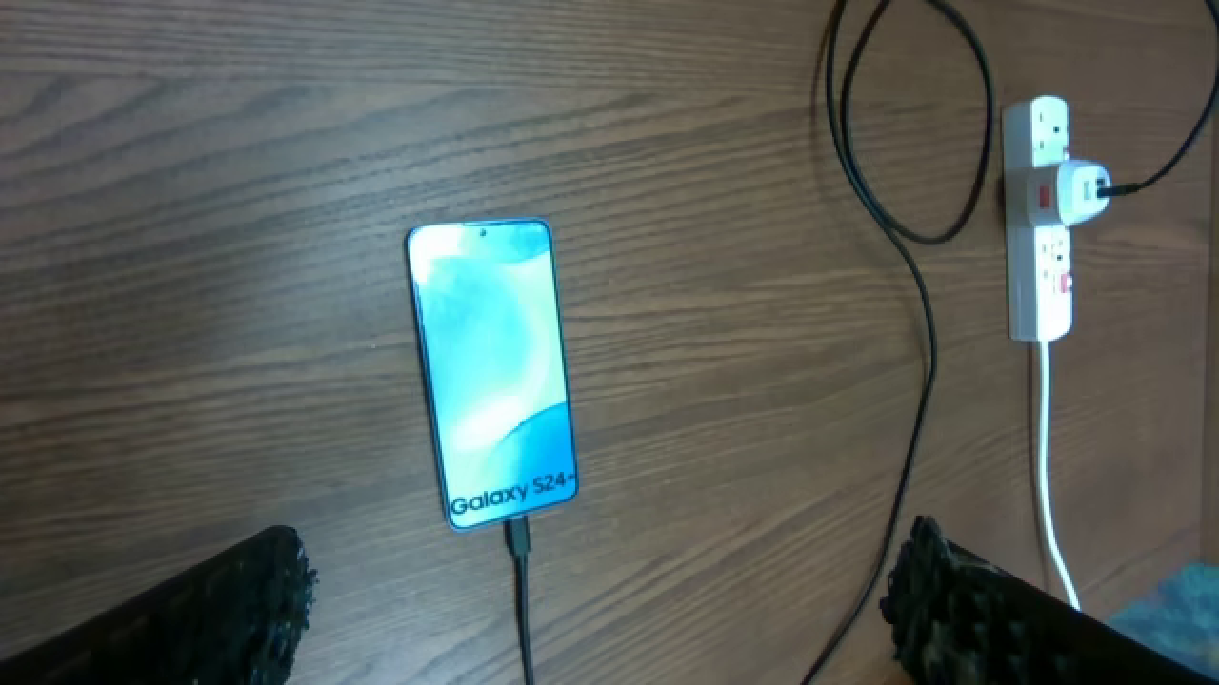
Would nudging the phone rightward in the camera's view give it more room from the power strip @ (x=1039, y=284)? no
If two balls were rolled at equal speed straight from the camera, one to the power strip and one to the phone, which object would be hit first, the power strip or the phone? the phone
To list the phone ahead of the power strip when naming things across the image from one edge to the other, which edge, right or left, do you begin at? left
